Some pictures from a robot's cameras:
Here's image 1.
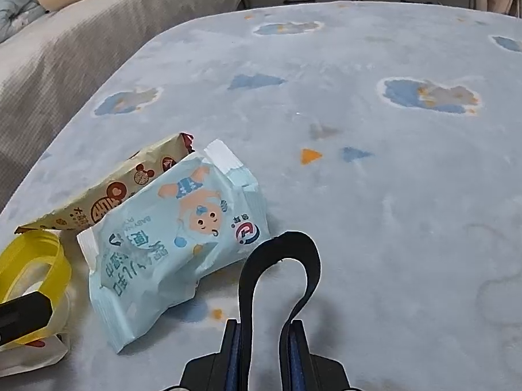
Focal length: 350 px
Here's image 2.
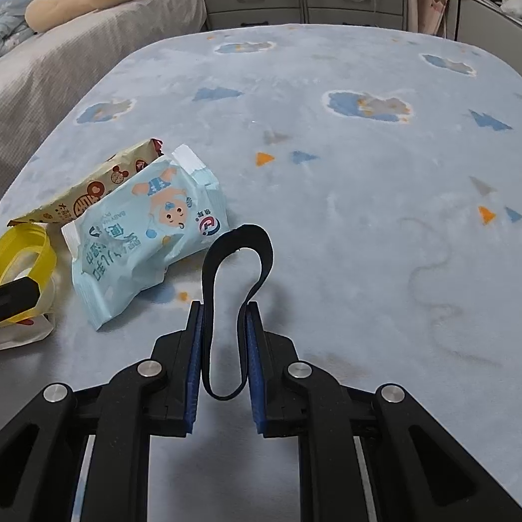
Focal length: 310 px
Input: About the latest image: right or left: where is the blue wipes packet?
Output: left
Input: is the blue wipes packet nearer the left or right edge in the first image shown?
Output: left
